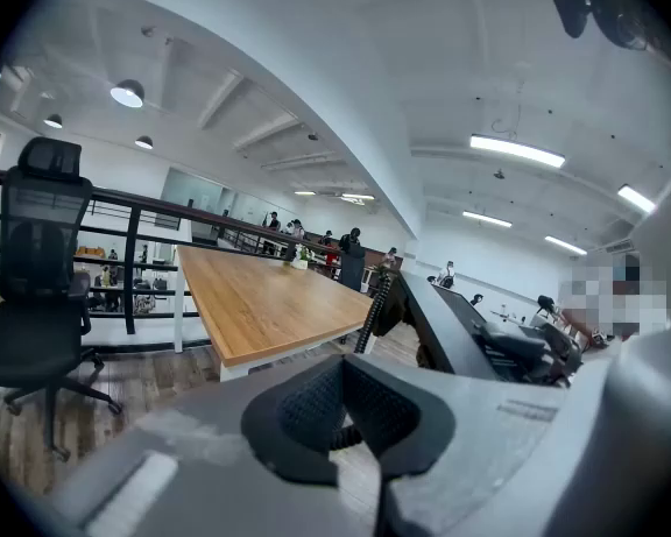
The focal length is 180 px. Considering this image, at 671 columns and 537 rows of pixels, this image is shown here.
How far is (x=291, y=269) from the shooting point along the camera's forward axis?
4.318 ft

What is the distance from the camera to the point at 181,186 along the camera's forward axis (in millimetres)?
4564

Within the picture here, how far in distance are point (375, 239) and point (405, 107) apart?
13.410 ft

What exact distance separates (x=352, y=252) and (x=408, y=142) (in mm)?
2688

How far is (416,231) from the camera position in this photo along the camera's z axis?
4970mm

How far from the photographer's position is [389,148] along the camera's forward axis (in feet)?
8.266

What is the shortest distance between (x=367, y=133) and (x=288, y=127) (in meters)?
2.909

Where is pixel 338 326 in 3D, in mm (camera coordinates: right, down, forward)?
(10, 208, 610)

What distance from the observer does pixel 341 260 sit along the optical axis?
218.4 centimetres

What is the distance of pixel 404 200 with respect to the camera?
11.868 feet

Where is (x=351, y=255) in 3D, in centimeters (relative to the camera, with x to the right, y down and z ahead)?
(20.4, -16.5, 226.3)

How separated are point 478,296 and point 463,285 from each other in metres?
1.774

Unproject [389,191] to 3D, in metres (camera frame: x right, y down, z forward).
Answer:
(0.967, -1.371, 2.912)

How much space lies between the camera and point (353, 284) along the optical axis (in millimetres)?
2268

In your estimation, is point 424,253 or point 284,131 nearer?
point 284,131

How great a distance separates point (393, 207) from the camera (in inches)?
131.94

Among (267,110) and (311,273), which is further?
(267,110)

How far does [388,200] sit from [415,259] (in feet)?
9.757

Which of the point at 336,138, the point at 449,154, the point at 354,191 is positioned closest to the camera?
the point at 336,138

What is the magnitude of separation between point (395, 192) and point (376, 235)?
2.811 metres

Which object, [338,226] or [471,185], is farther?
[338,226]

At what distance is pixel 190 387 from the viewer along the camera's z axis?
2.446 ft

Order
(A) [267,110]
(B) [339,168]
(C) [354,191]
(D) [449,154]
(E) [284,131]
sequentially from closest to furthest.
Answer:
(D) [449,154], (A) [267,110], (E) [284,131], (B) [339,168], (C) [354,191]
